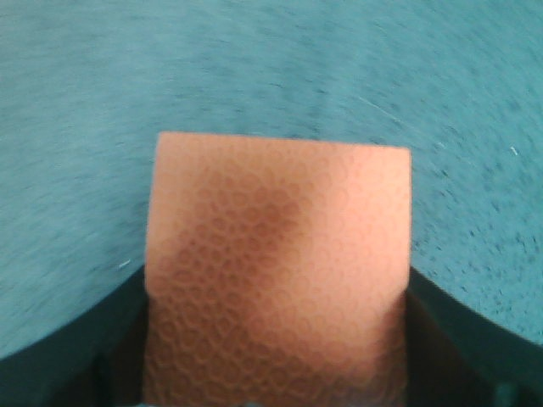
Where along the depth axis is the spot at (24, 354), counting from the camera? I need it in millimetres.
About 69 mm.

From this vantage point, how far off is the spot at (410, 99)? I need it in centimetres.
Looks like 23.8 cm.

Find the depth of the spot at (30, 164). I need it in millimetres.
Somewhere near 240 mm.

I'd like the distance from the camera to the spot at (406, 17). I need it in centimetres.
Its depth is about 25.0 cm.

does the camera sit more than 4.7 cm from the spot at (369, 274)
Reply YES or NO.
YES.

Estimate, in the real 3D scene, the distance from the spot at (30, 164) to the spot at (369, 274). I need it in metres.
Around 0.219 m, point to point.

